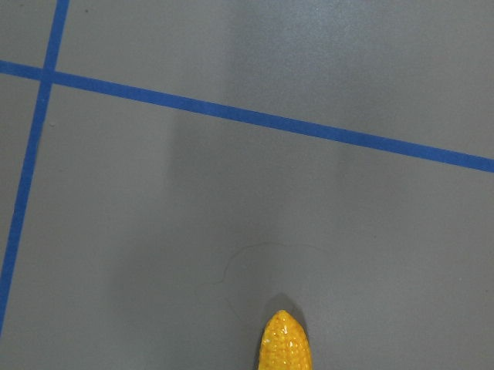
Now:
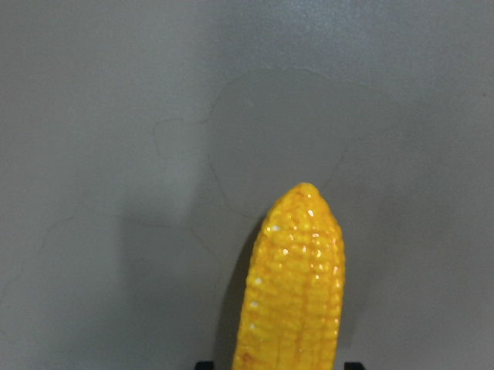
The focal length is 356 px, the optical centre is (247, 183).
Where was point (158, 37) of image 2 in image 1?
[189, 242]
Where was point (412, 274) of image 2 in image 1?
[360, 347]
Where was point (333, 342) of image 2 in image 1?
out of view
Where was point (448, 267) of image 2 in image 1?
[381, 338]
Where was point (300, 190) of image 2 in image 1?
[278, 316]
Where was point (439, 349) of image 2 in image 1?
out of view
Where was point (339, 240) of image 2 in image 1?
[303, 341]
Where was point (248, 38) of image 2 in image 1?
[236, 233]
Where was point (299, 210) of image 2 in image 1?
[278, 329]
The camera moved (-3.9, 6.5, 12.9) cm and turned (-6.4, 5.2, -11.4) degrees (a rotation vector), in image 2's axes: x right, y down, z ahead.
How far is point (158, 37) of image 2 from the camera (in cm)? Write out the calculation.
Match in image 1: (189, 242)
Lens distortion: small
Without the rotation = (189, 242) rotated by (6.4, -5.2, 11.4) degrees = (149, 187)
Shift in y = 187 - 37 = 150 px
Pixels from centre = 187 - 183 = 4 px
Depth = (focal length * move down - pixels from centre * move ahead) / shift = (356 * 6.5 - 4 * 12.9) / 150 = (2314 - 51.6) / 150 = 2262.4 / 150 = 15.1 cm
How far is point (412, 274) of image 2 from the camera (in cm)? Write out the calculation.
Match in image 1: (360, 347)
Lens distortion: small
Without the rotation = (360, 347) rotated by (6.4, -5.2, 11.4) degrees = (293, 313)
Shift in x = 293 - 412 = -119 px
Pixels from centre = 293 - 247 = 46 px
Depth = (focal length * move right - pixels from centre * move ahead) / shift = (356 * (-3.9) - 46 * 12.9) / (-119) = (-1388.4 - 593.4) / (-119) = -1981.8 / (-119) = 16.7 cm
